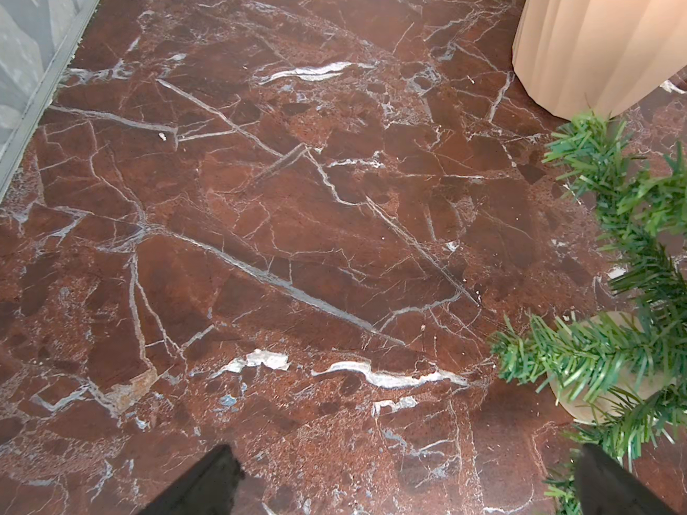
How far is point x=33, y=164 from point x=150, y=370?
a. 19.5 cm
b. 12.8 cm
a.

How far is point x=621, y=326 from point x=345, y=66?
a. 65.0 cm
b. 35.1 cm
b.

How far is point x=62, y=294 from point x=592, y=491?
a. 18.0 cm
b. 68.5 cm
c. 35.1 cm
c.

Guess how far point x=592, y=491 is from the lens.
a. 12.1 cm
b. 7.8 cm
b.

At what distance from the camera does point x=62, y=294 appear?
a. 21.2 cm
b. 30.4 cm
b.

How far into the scene is point x=33, y=164, counting from the camera?
a. 72.5 cm
b. 34.1 cm
c. 105.8 cm
d. 49.7 cm
b.

